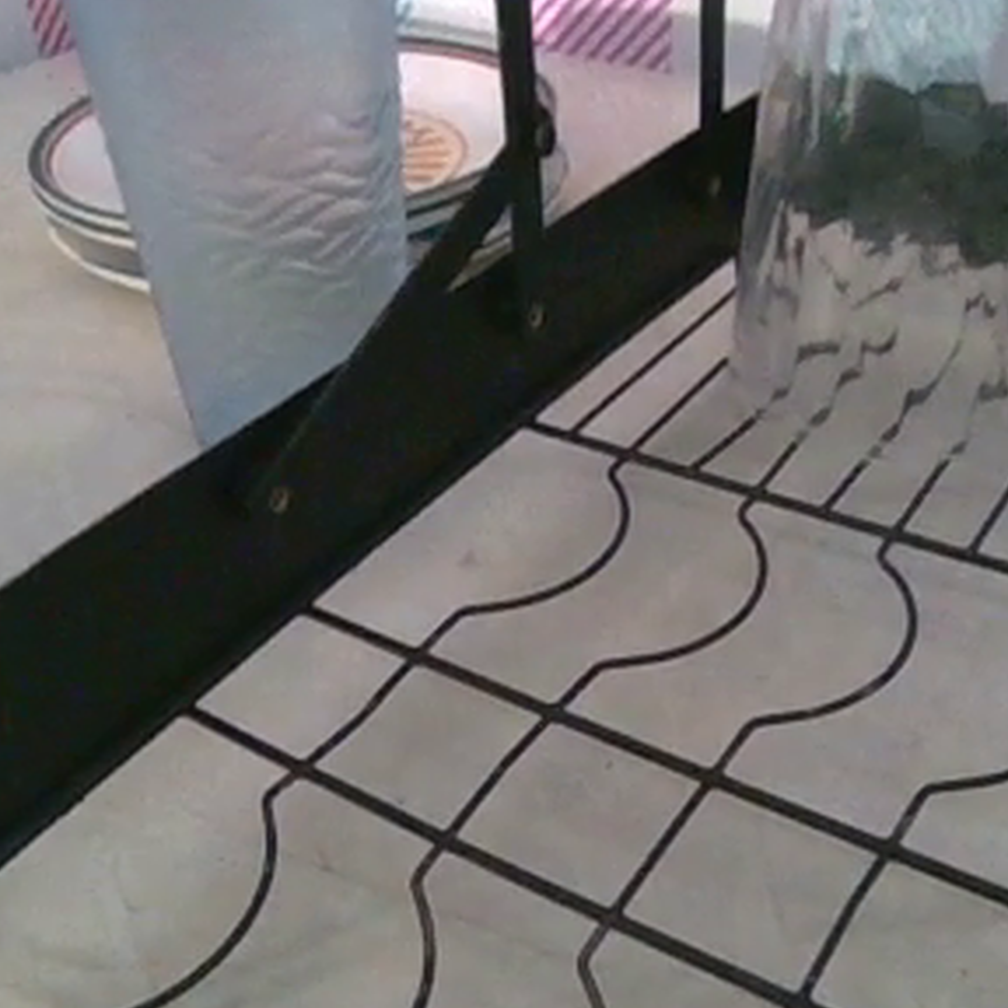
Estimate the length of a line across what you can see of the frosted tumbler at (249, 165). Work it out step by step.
Actual size ≈ 7.3 cm
Opposite edges: (124, 201), (400, 122)
Apparent size = sqrt((400 - 124)^2 + (201 - 122)^2) = 287 px
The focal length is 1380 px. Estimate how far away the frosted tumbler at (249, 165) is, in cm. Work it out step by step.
Distance = focal length * actual size / apparent size = 1380 * 7.3 / 287 = 35.1 cm
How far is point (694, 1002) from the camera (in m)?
0.250
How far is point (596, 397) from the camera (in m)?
0.418
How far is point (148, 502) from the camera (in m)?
0.262
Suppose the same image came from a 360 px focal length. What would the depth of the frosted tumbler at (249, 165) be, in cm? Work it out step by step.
Distance = focal length * actual size / apparent size = 360 * 7.3 / 287 = 9.2 cm
